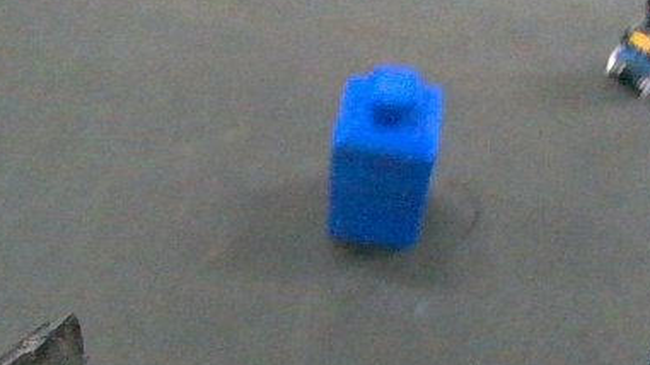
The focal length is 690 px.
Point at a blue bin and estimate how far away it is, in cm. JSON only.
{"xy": [388, 125], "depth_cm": 30.1}
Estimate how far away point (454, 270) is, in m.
0.339
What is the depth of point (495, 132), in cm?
40.1
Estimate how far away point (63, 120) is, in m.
0.405
